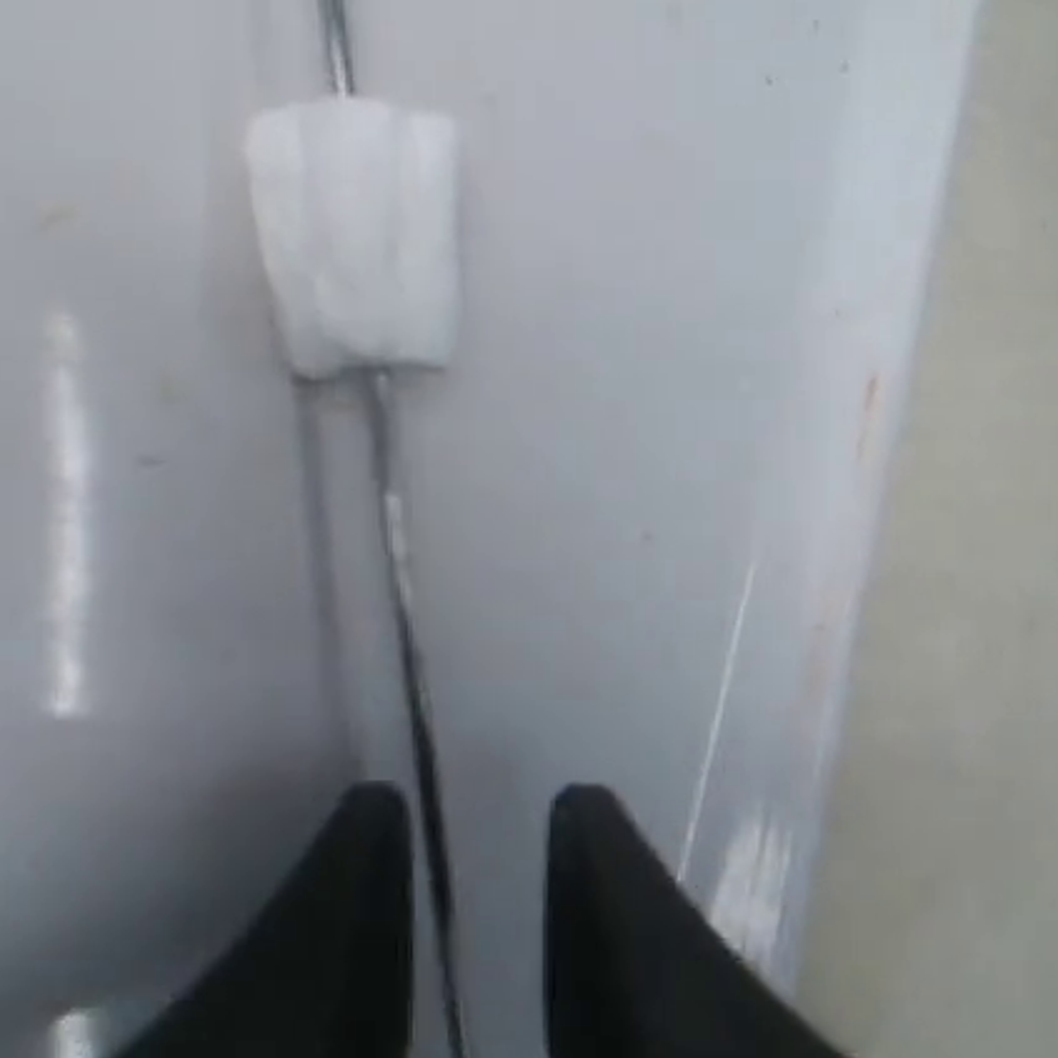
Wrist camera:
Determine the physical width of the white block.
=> Something like 2.2 centimetres.
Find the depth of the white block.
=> Looks like 12.9 centimetres.
